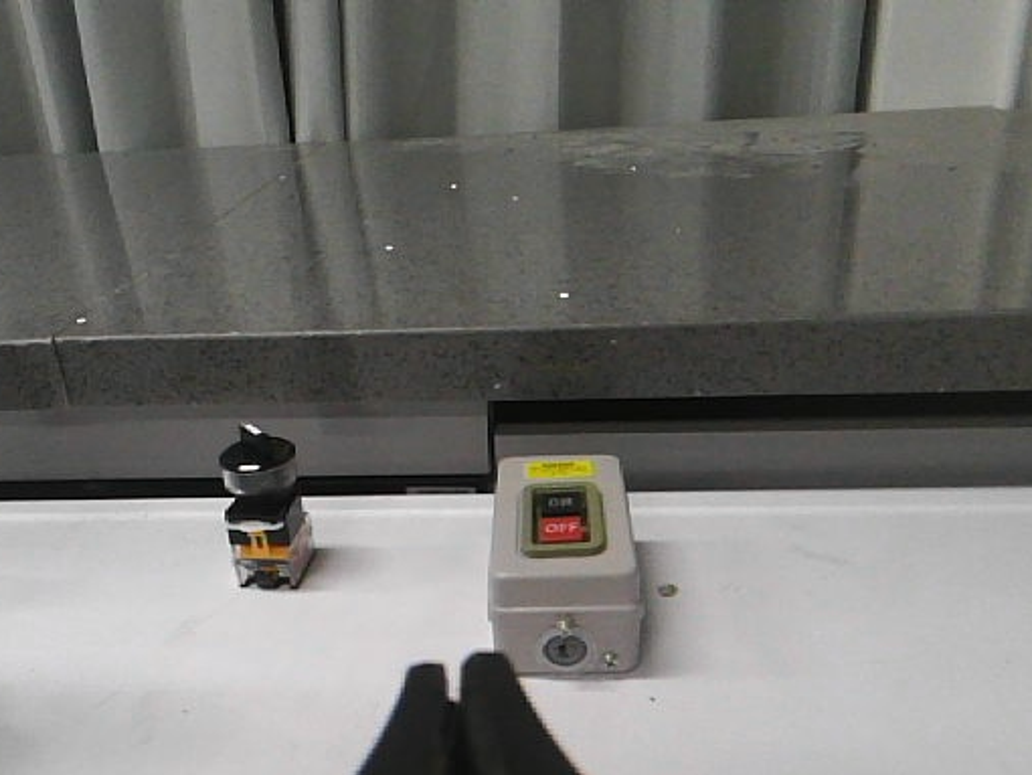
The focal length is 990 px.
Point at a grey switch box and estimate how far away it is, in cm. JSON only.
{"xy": [565, 606], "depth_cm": 38.0}
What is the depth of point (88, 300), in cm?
57.9
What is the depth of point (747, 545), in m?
0.48
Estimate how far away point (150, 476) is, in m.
0.56
